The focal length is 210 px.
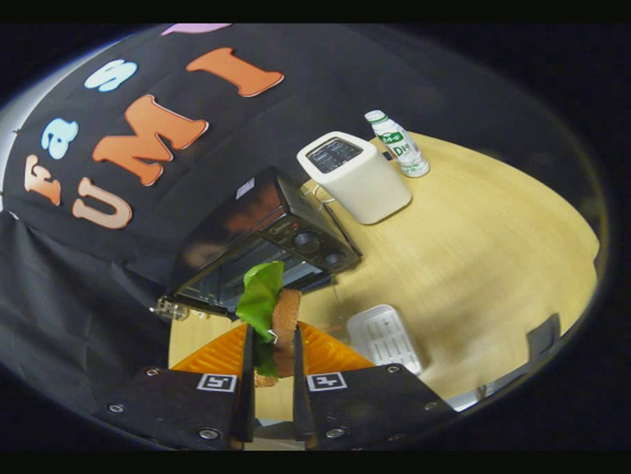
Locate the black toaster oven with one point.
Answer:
(268,244)

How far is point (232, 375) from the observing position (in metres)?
0.067

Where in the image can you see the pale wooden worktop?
(483,265)

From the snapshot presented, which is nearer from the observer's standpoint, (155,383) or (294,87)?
(155,383)

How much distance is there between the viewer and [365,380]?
69mm

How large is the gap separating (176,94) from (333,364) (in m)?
0.650

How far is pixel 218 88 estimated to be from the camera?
389 mm

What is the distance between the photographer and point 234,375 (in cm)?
6.8

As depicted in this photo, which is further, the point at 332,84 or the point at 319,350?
the point at 332,84

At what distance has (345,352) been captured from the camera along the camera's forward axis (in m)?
0.102

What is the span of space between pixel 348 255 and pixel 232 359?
0.267 meters

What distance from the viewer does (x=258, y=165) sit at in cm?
60.9

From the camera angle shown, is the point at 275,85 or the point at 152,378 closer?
the point at 152,378

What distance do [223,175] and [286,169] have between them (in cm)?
20.8

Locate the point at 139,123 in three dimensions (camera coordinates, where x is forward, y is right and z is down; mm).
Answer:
(363, -490, -373)

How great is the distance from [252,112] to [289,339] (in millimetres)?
567

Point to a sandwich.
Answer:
(278, 317)

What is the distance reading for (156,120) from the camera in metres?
0.386

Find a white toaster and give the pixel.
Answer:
(354, 176)

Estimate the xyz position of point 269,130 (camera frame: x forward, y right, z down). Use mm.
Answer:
(530, -111, -314)

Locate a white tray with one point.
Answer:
(385, 336)

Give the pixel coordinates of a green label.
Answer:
(399, 144)

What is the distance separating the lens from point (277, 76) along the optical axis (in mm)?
411
